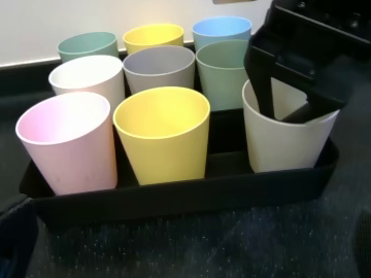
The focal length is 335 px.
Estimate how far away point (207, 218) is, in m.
0.277
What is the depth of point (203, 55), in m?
0.374
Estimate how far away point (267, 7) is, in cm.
47.9
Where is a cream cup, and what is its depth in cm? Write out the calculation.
Pixel: (288, 139)
Edge pixels: (245, 127), (336, 119)
Size in the image = √((336 - 245)² + (127 - 119)²) = 91 px
Real size ≈ 6.8 cm
Distance from the camera = focal length · real size / size in the image = 335 · 6.8 / 91 = 25.0 cm
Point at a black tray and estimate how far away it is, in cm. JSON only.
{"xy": [184, 193], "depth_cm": 26.4}
